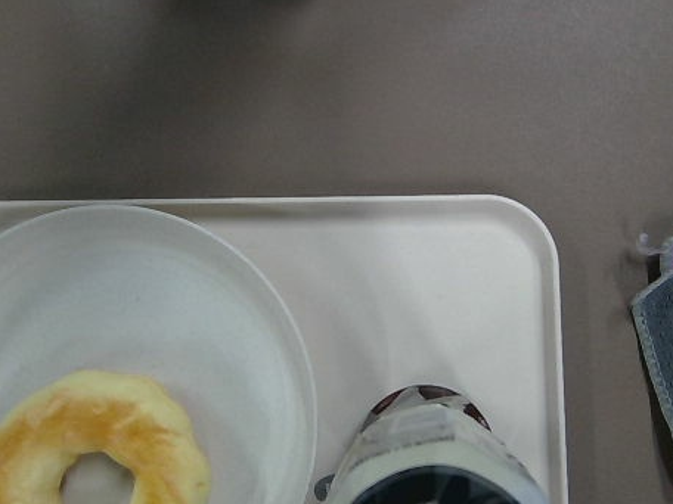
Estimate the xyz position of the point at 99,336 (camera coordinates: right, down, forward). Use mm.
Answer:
(-118, 42, 351)

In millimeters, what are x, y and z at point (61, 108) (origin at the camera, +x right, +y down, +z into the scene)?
(-146, -77, 371)

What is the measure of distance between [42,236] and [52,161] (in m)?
0.05

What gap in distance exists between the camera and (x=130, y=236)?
1.136ft

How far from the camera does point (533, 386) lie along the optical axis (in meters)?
0.33

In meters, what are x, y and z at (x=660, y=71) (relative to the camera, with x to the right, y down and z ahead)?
(0.168, -0.094, 0.343)

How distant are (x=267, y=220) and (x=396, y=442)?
17.1 cm

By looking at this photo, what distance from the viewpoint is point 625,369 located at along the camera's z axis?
1.076 feet

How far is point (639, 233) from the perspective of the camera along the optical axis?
33.5 centimetres

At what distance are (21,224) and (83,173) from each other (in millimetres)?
42

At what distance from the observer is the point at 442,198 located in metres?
0.34

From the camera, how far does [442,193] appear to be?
347 millimetres

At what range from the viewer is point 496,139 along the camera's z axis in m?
0.35

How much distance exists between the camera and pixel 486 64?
1.156ft

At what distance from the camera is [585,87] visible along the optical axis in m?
0.35

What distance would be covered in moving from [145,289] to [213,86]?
112 mm

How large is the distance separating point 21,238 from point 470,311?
0.22 m

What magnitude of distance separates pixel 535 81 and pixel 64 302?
0.873 ft
